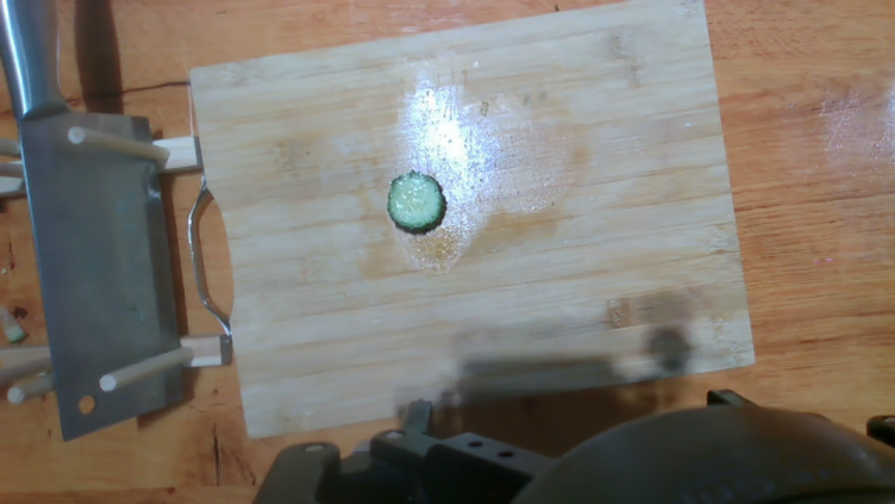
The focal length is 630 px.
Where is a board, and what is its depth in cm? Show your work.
Position in the image: (567, 289)
Opposite edges: (231, 253), (727, 177)
Apparent size = √((727 − 231)² + (253 − 177)²) = 502 px
Real size ≈ 32.3 cm
Distance = focal length × real size / apparent size = 630 × 32.3 / 502 = 40.5 cm
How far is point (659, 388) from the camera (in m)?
0.420
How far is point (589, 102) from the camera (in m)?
0.406
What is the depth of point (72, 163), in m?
0.355
